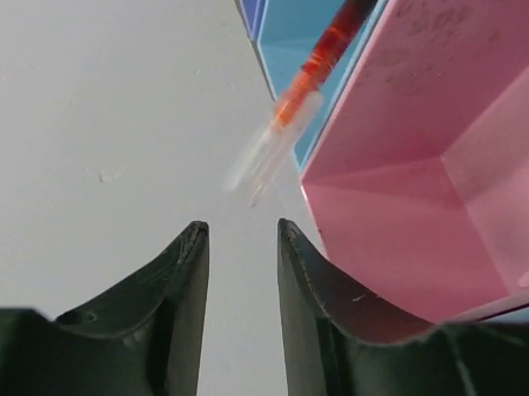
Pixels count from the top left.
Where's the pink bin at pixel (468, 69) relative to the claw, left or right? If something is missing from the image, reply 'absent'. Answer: right
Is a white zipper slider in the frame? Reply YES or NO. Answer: NO
